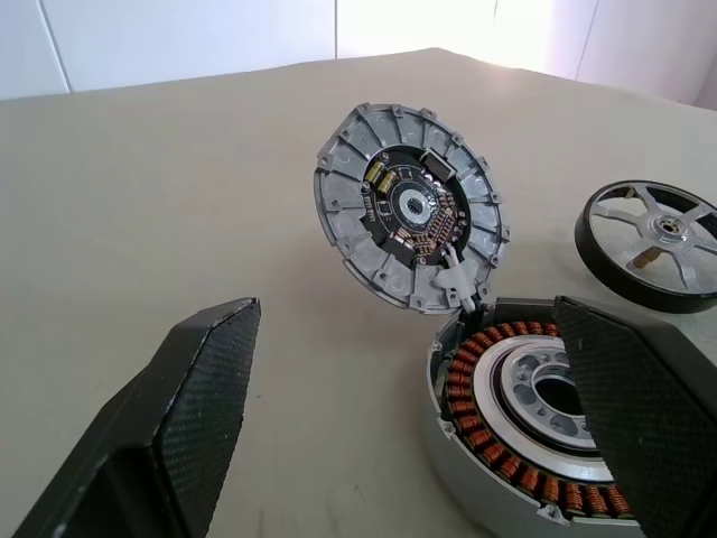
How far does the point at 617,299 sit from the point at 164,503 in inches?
8.37

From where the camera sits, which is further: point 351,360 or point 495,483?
point 351,360

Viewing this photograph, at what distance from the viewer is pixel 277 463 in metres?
0.135

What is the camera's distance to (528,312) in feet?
0.538

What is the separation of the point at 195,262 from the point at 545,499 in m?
0.174

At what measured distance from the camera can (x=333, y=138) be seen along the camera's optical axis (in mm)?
147

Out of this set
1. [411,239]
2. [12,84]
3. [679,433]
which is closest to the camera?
[679,433]

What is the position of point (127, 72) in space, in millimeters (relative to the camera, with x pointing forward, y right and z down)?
(444, -237, -210)

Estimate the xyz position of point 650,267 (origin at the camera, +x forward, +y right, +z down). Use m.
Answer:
(0.216, 0.145, -0.004)

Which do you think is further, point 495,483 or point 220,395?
point 495,483

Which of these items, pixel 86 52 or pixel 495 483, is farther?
pixel 86 52

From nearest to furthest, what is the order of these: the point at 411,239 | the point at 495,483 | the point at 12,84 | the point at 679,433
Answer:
the point at 679,433
the point at 495,483
the point at 411,239
the point at 12,84

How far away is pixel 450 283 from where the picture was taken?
0.509 ft

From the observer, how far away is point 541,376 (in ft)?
0.453

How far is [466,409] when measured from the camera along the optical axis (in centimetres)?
13.1

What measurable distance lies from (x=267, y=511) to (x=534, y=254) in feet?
0.583

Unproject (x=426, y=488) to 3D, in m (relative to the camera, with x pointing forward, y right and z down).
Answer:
(0.132, 0.021, 0.064)

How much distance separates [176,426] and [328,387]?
0.332 ft

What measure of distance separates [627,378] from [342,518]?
3.44 inches

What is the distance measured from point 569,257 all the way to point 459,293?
109 millimetres

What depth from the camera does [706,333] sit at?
0.643 feet

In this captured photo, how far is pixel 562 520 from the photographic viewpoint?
0.102 meters

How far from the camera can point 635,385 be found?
72 millimetres
